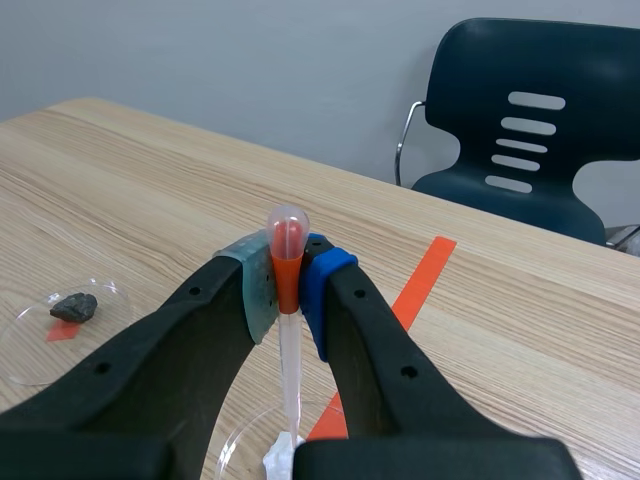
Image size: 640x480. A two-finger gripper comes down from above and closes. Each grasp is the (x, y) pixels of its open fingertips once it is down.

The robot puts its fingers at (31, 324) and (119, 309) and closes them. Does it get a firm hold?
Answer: Yes

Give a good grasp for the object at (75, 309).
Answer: [[63, 295], [97, 339]]

